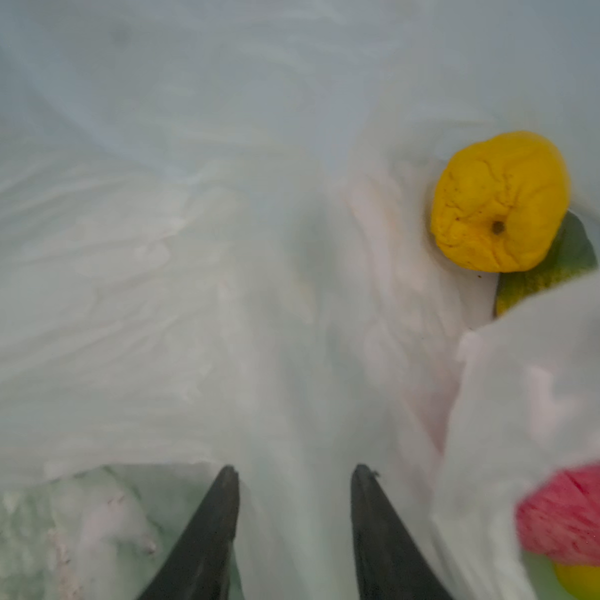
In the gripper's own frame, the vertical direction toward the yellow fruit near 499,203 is up.
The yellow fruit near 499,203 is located 154 mm from the end effector's fingertips.
